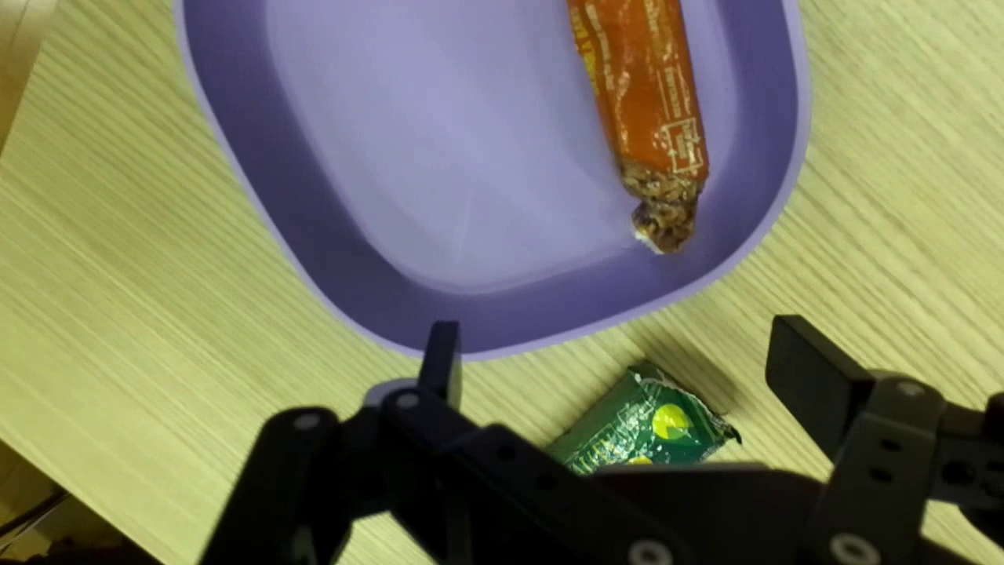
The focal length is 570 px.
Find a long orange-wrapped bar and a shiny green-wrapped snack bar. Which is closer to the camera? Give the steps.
Long orange-wrapped bar: at (647, 94), depth ≈ 17.6 cm
Shiny green-wrapped snack bar: at (638, 424), depth ≈ 21.8 cm
Depths: 17.6 < 21.8
Closer to the camera: long orange-wrapped bar
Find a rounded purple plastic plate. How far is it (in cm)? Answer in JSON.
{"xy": [438, 148], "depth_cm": 21.7}
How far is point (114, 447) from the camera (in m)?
0.321
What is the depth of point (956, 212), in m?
0.190
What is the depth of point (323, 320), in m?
0.260
